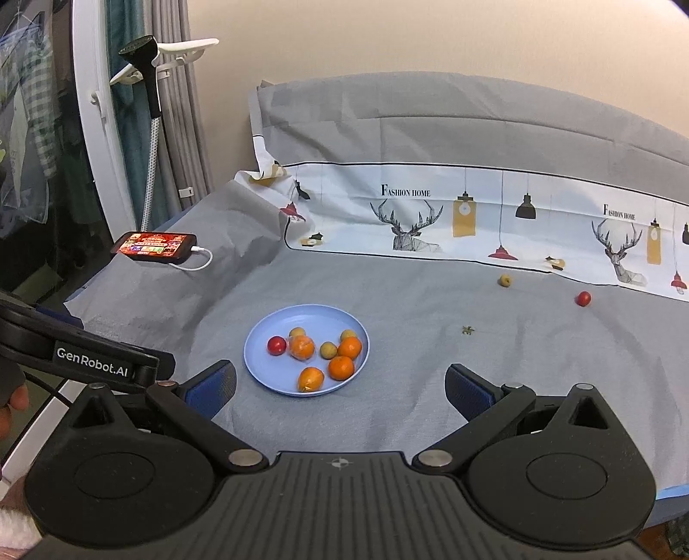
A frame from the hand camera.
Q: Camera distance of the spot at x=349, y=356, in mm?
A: That's 478 millimetres.
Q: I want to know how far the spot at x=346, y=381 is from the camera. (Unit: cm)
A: The spot at x=346, y=381 sits about 44.2 centimetres away.
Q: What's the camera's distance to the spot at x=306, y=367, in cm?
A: Looks like 48.4 centimetres.
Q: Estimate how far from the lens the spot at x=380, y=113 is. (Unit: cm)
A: Close to 73.1 centimetres.
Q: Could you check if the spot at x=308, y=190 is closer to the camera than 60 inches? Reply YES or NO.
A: YES
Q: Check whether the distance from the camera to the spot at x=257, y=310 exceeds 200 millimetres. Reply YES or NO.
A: YES
